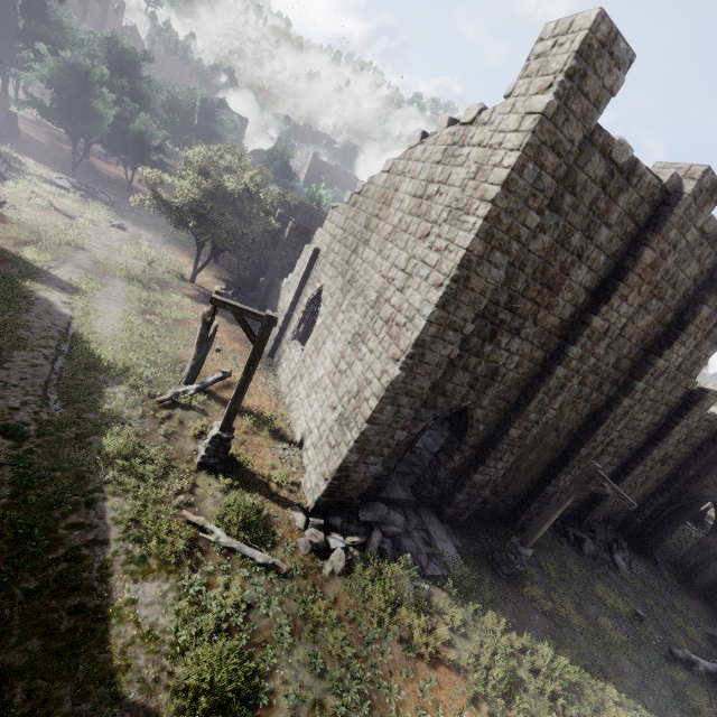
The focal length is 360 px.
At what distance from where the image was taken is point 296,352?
51.7ft

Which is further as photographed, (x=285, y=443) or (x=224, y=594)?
(x=285, y=443)

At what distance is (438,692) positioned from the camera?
292 inches

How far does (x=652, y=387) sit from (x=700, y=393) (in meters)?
4.10

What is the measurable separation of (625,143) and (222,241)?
62.0 feet

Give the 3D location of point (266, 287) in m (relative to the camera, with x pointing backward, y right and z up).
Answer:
(-21.44, -5.53, 4.25)

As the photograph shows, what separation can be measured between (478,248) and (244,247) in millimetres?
16778

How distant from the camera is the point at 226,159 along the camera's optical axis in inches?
938

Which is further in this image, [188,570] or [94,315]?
[94,315]

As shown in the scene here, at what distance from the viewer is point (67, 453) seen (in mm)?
8422

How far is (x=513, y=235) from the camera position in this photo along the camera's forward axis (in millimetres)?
7684

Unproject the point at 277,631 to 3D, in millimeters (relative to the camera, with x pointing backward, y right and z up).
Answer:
(-7016, -1589, -5338)

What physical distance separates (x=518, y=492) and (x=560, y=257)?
31.4 ft

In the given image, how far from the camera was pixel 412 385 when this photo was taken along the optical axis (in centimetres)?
892

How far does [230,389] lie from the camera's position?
13.8 meters

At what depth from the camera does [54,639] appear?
555 centimetres

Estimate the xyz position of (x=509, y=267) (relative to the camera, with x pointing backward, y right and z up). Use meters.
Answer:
(-8.55, 3.59, 2.18)

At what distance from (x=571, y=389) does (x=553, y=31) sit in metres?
8.88

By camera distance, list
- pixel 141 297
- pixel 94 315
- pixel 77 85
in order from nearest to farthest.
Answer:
1. pixel 94 315
2. pixel 141 297
3. pixel 77 85

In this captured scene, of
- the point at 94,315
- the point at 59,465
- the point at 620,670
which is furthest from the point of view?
the point at 94,315

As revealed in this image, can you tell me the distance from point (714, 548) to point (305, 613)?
22.7 m

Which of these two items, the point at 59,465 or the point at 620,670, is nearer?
the point at 59,465

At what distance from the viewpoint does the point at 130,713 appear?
521cm
